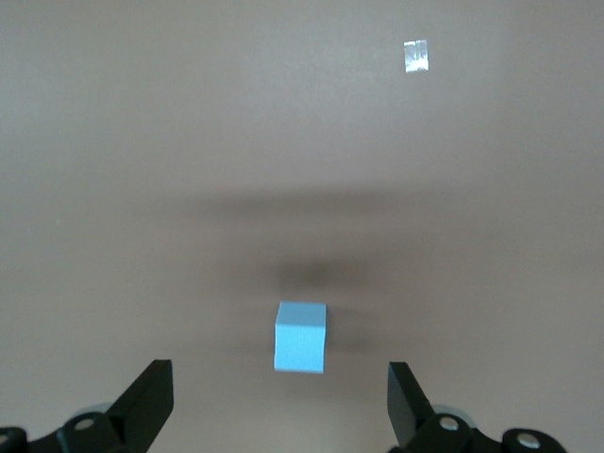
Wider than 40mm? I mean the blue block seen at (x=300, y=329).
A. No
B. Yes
B.
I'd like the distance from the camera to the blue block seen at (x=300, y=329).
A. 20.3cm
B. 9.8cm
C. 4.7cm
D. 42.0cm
D.
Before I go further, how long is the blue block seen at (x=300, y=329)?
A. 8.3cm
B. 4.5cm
A.
